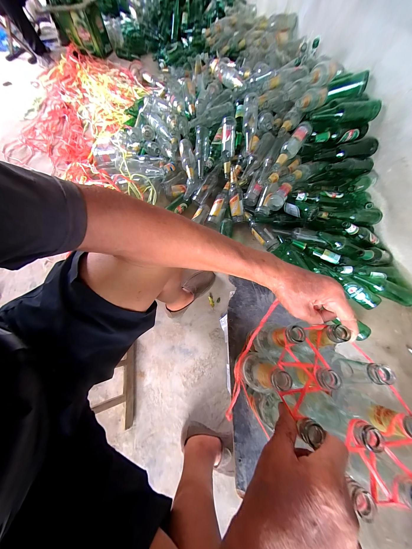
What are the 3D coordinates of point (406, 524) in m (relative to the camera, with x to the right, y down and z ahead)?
(0.637, 0.794, 0.558)

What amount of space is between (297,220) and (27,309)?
3.352ft

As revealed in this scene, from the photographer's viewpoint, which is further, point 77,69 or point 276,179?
point 77,69

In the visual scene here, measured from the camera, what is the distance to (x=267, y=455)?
7.99 inches

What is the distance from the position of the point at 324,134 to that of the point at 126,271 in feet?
3.470

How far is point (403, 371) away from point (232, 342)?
2.529 feet

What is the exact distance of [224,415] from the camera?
0.630 meters

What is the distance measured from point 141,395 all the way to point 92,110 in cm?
219.5

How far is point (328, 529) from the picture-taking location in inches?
5.96

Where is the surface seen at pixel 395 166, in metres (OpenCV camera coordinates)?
(0.823, -0.471, 0.762)

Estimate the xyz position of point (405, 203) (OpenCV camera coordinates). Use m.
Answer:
(0.842, -0.302, 0.740)

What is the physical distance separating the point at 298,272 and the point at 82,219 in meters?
0.281

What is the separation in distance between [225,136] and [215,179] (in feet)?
0.622

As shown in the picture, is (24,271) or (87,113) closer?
(24,271)

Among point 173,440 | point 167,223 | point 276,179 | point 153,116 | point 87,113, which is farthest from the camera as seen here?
point 87,113

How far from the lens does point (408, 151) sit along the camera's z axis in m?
0.710

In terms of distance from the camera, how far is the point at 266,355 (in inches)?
13.87

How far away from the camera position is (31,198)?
0.516 ft

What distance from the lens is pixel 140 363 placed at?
2.313ft

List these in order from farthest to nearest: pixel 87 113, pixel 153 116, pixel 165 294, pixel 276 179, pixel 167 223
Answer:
pixel 87 113 > pixel 153 116 > pixel 276 179 > pixel 165 294 > pixel 167 223

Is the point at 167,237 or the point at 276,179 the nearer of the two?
the point at 167,237

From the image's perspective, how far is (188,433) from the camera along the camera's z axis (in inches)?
22.37

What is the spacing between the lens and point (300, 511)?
15.7cm
